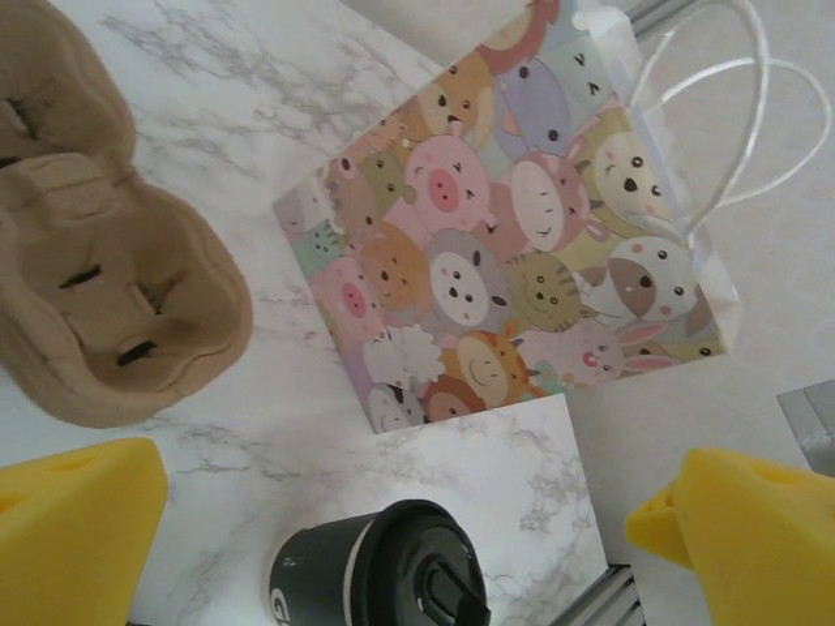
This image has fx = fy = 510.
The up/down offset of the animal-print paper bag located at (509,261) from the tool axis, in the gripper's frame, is 5.2 cm down.
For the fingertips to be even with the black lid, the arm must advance 8.3 cm.
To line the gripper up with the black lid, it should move 1.7 cm left and 16.0 cm down.
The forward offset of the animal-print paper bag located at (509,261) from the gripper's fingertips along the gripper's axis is 21.2 cm.
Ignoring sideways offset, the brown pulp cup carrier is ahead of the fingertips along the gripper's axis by 16.6 cm.
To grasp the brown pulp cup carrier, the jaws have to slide left.
